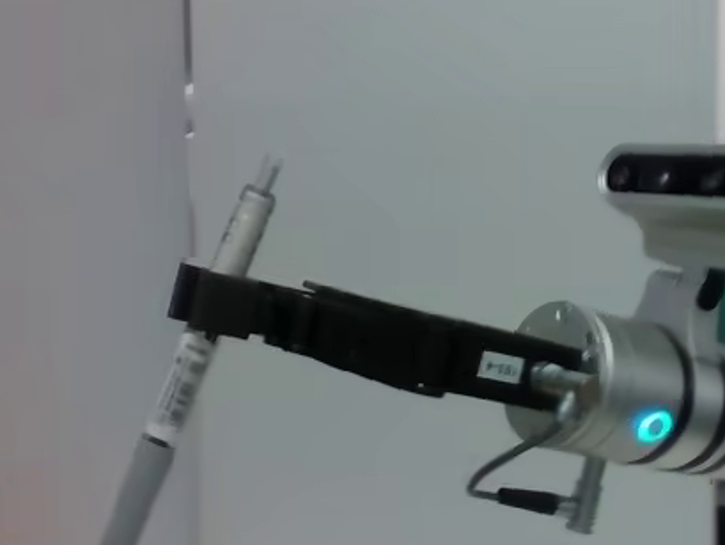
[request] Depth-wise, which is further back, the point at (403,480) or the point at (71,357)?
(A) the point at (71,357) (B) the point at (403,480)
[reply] (B)
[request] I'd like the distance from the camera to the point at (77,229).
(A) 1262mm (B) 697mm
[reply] (B)
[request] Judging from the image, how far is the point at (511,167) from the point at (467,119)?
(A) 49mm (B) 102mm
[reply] (A)
